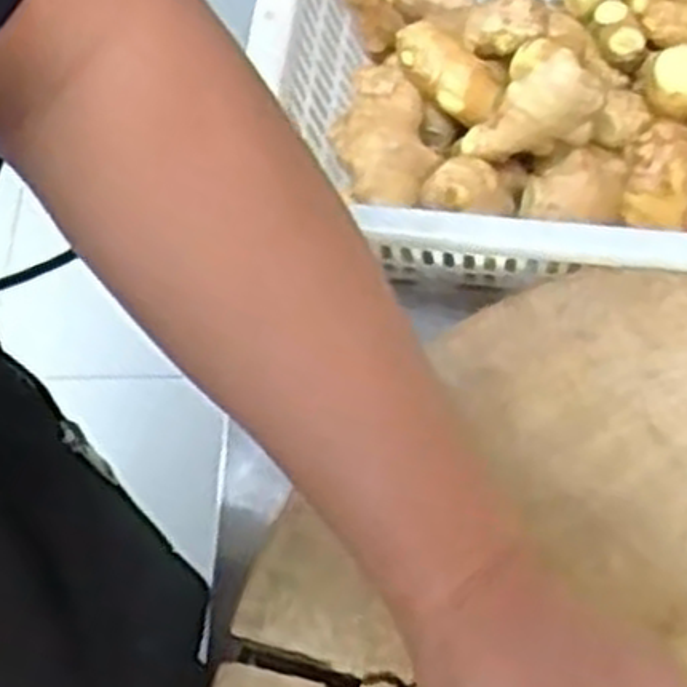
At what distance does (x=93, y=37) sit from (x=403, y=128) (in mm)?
297

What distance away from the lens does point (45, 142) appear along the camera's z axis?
1.123ft

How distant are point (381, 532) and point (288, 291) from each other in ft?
0.289

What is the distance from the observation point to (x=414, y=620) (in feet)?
1.308

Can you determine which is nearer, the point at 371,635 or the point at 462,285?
the point at 371,635

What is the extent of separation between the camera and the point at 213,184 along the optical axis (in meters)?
0.343

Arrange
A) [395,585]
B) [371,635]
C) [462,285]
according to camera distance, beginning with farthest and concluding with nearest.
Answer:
[462,285]
[371,635]
[395,585]

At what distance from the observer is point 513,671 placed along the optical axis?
0.369 meters

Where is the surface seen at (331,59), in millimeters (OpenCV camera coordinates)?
(-6, -149, 606)

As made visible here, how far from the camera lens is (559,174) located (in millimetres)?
569

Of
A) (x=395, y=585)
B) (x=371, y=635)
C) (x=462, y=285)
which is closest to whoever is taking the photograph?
(x=395, y=585)

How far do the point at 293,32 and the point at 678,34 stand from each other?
198mm

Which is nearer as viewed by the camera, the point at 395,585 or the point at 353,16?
the point at 395,585

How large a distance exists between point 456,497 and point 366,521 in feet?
0.101

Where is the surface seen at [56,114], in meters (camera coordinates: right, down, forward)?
(-0.080, -0.065, 0.330)

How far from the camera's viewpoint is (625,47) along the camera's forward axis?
1.961ft

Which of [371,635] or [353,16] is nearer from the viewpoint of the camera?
[371,635]

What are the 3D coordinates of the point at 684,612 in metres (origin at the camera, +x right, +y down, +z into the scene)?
(0.127, 0.100, 0.436)

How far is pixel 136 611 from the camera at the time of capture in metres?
0.422

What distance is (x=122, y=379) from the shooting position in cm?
59.1

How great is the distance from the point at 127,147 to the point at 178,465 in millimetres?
294

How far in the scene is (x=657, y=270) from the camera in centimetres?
48.3

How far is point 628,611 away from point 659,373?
0.317 ft
